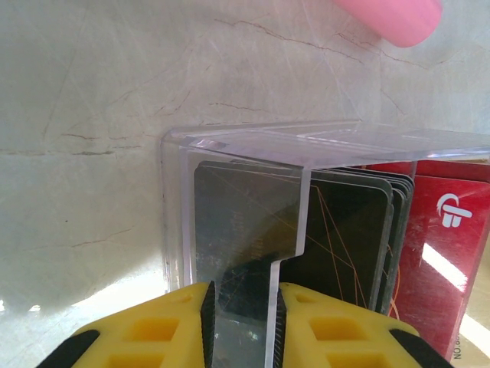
Input: Is there a red card in this image? True or false?
Output: True.
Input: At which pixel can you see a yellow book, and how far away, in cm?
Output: No yellow book visible.
